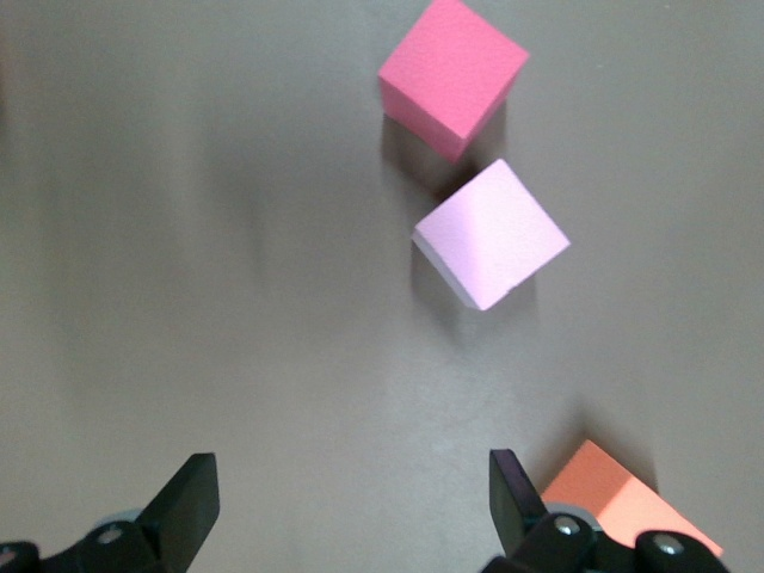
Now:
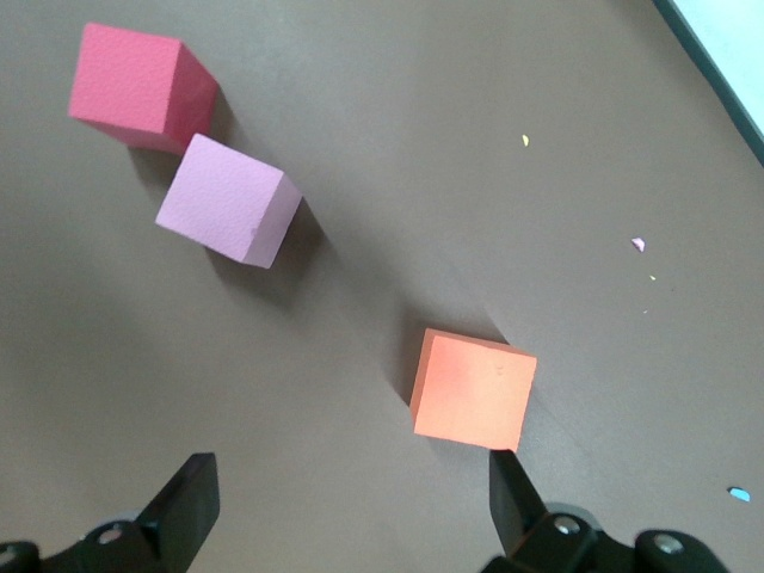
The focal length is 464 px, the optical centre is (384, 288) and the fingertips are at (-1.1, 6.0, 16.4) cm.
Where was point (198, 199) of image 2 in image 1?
[472, 227]
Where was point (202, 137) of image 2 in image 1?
[504, 166]
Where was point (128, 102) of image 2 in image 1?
[446, 90]
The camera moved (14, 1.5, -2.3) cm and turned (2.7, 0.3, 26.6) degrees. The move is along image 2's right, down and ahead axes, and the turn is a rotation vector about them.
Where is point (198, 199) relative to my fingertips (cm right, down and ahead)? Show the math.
Same point in image 1: (472, 227)
Lens distortion: small
Corrected for the turn = (472, 227) rotated by (-2.7, -0.3, -26.6) degrees = (438, 216)
Shift in x = 438 - 198 = 240 px
Pixels from centre = 438 - 384 = 54 px
Depth = (focal length * move right - pixels from centre * move ahead) / shift = (464 * 14 - 54 * (-2.3)) / 240 = (6496 - (-124.2)) / 240 = 6620.2 / 240 = 27.6 cm
Right of the camera = (x - centre x) * depth / focal length = (198 - 384) * 27.6 / 464 = -11.1 cm
Down from the camera = (y - centre y) * depth / focal length = (199 - 288) * 27.6 / 464 = -5.3 cm
Offset = (right, down, depth) - fingertips = (-11.1, -5.3, 27.6) - (-1.1, 6.0, 16.4) = (-10.0, -11.3, 11.2) cm
Between the fingers? no
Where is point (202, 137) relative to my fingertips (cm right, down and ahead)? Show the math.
Same point in image 1: (504, 166)
Lens distortion: small
Corrected for the turn = (504, 166) rotated by (-2.7, -0.3, -26.6) degrees = (439, 149)
Shift in x = 439 - 202 = 237 px
Pixels from centre = 439 - 384 = 55 px
Depth = (focal length * move right - pixels from centre * move ahead) / shift = (464 * 14 - 55 * (-2.3)) / 237 = (6496 - (-126.5)) / 237 = 6622.5 / 237 = 27.9 cm
Right of the camera = (x - centre x) * depth / focal length = (202 - 384) * 27.9 / 464 = -10.9 cm
Down from the camera = (y - centre y) * depth / focal length = (137 - 288) * 27.9 / 464 = -9.1 cm
Offset = (right, down, depth) - fingertips = (-10.9, -9.1, 27.9) - (-1.1, 6.0, 16.4) = (-9.8, -15.1, 11.5) cm
Between the fingers? no
